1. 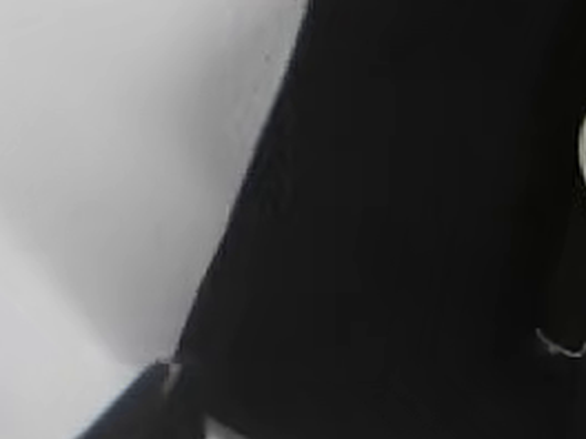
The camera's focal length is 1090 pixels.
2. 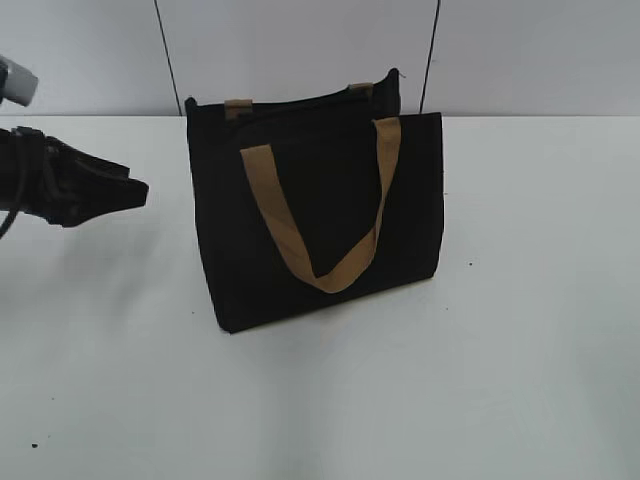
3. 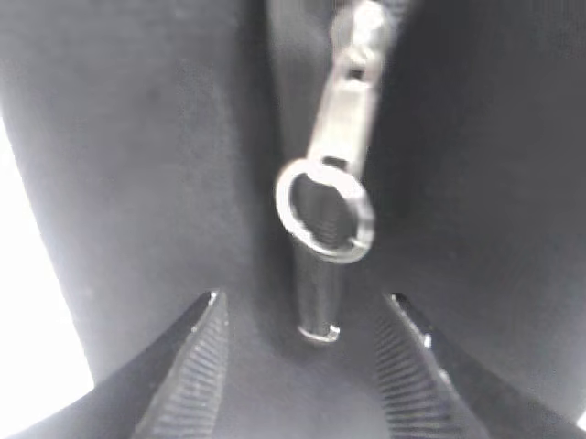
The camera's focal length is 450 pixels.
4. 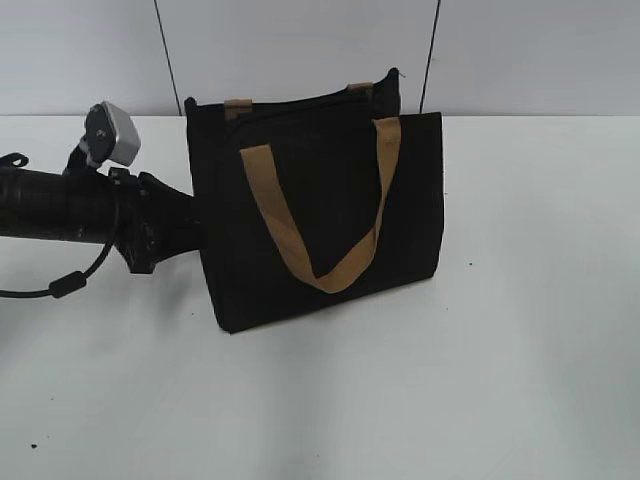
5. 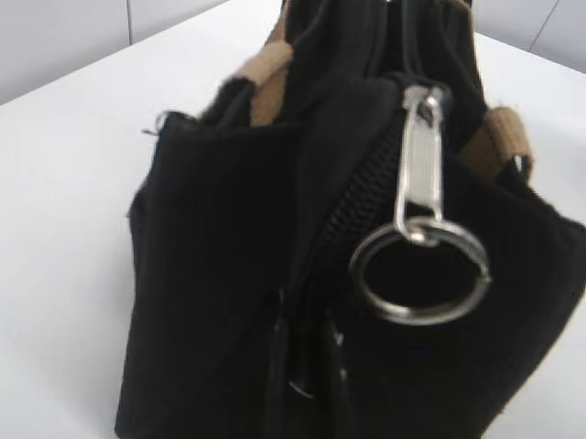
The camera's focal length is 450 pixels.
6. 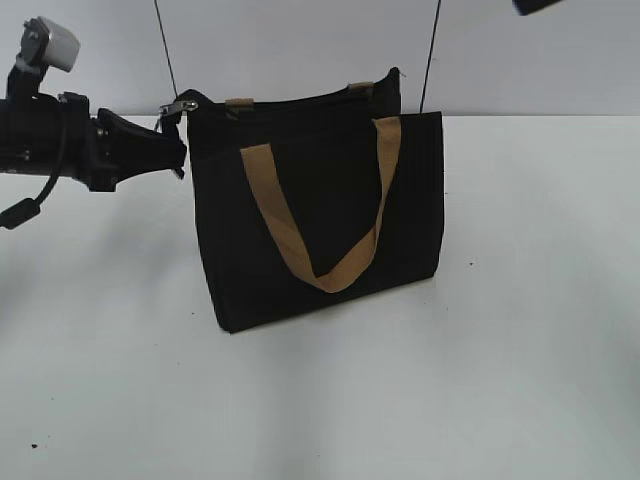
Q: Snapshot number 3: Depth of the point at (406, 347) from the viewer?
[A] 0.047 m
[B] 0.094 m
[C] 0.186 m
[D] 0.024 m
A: B
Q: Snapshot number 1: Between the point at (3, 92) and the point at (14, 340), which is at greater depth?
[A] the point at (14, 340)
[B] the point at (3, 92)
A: B
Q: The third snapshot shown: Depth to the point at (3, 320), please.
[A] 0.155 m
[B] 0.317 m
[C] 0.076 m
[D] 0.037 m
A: A
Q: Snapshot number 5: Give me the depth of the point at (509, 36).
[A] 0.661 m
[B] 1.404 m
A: A
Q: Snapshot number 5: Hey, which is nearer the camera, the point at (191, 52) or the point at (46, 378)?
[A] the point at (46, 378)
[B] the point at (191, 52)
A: A
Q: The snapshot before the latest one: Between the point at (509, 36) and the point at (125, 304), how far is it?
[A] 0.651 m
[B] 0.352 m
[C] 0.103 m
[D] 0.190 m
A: A
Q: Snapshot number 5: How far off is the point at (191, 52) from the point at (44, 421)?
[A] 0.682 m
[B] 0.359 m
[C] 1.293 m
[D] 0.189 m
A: B
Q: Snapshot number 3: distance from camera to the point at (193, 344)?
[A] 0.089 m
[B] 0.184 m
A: A
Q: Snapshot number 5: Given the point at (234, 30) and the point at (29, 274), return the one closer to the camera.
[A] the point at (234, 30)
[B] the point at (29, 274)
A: B
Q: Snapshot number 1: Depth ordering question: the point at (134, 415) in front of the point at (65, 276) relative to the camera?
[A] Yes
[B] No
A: A
